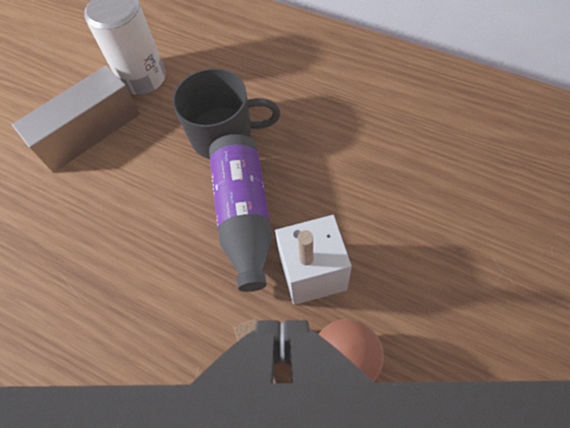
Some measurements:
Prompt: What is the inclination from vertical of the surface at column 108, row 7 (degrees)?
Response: Approx. 90 deg

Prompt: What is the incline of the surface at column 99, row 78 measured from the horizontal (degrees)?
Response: Approx. 0 deg

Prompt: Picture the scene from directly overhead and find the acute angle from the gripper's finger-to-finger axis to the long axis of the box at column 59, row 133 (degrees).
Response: Approx. 41 deg

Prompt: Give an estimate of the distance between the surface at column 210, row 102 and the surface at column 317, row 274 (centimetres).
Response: Approx. 30 cm

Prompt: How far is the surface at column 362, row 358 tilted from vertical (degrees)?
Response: Approx. 66 deg

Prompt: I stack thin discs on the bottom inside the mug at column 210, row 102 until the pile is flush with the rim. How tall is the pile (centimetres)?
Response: Approx. 7 cm

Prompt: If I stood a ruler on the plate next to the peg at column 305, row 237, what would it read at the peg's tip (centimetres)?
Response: Approx. 5 cm

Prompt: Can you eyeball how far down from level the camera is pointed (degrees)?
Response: Approx. 63 deg

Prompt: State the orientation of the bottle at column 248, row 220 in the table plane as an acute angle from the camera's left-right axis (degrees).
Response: Approx. 81 deg

